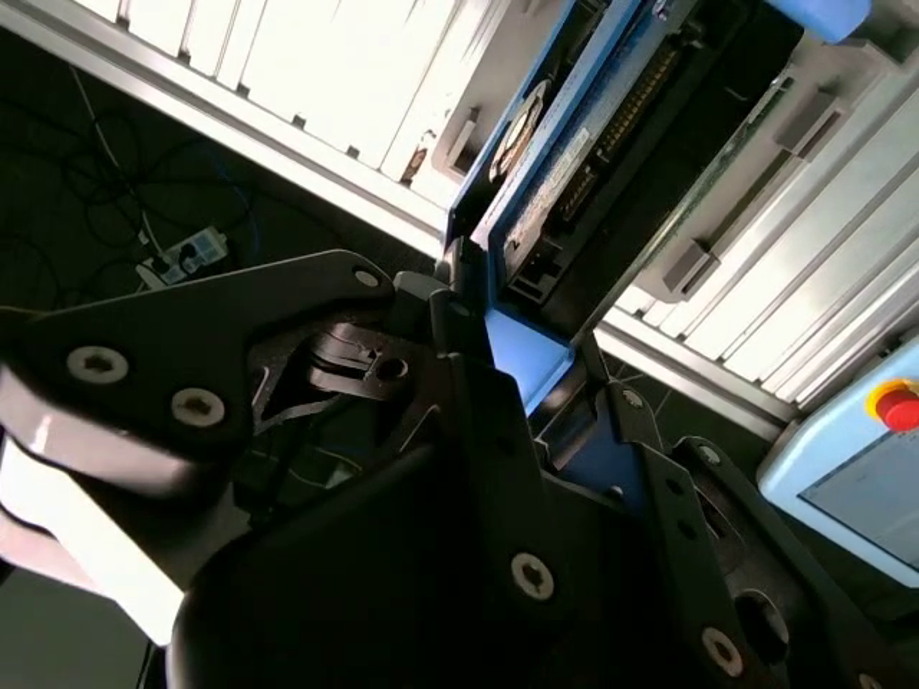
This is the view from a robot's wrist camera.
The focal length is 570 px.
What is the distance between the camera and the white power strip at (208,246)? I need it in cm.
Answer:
129.9 centimeters
